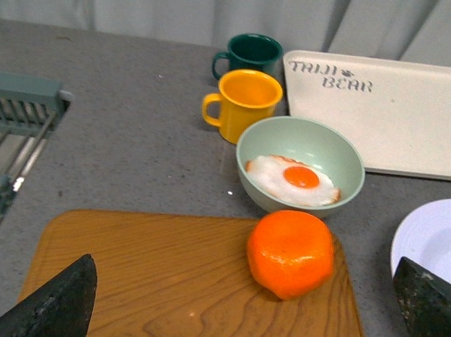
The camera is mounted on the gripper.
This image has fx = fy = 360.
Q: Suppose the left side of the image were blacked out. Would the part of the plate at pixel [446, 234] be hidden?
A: no
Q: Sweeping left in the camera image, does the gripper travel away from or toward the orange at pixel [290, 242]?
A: away from
